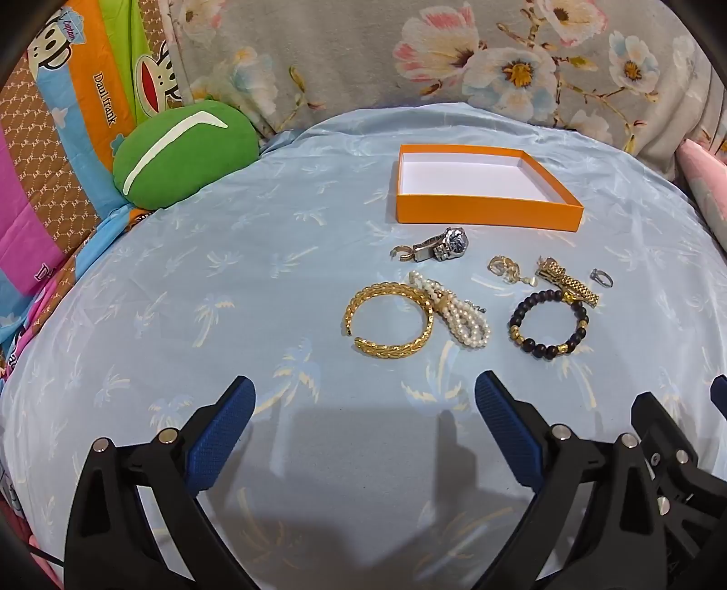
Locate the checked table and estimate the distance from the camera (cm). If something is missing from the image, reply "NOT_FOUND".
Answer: NOT_FOUND
Find the bed sheet. Give the pixel, then the depth in cm. If something is missing from the image, reply "NOT_FOUND".
Answer: [227, 282], 23 cm
